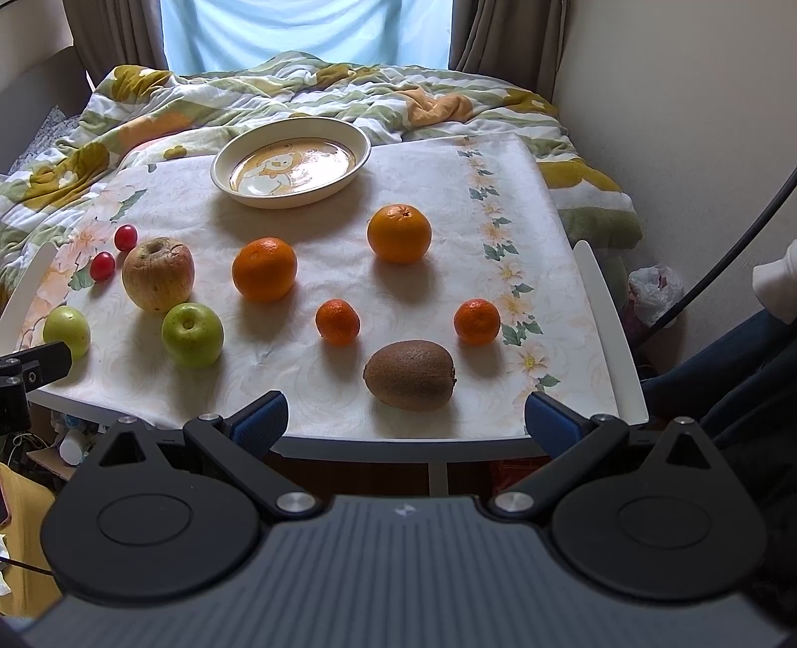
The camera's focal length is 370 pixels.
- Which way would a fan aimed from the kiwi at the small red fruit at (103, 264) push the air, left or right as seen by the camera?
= left
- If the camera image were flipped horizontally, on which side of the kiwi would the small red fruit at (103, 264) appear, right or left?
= right
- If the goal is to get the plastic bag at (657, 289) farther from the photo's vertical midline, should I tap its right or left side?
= left
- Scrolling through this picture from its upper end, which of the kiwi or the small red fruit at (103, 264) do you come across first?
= the small red fruit
